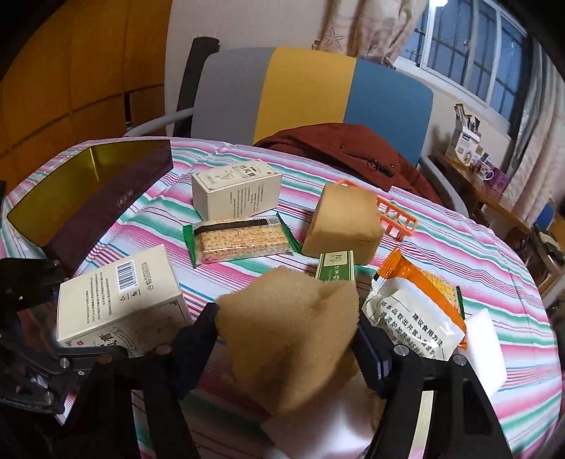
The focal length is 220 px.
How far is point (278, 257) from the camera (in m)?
0.224
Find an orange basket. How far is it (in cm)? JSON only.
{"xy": [387, 209], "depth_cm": 30.6}
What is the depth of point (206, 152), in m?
0.399
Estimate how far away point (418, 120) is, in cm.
68.2
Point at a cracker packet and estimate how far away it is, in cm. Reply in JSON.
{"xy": [214, 241], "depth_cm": 20.0}
